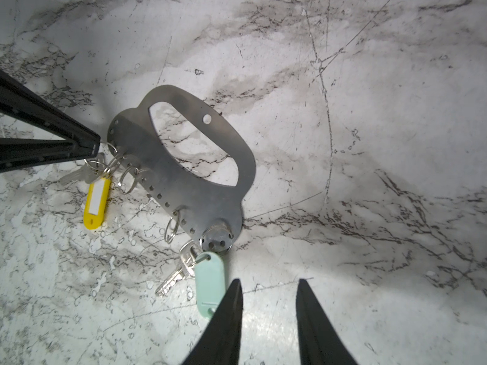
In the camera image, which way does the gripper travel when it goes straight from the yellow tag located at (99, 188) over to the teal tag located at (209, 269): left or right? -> right
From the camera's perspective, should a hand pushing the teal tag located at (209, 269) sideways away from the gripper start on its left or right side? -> right
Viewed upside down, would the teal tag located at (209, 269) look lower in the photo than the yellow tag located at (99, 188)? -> no
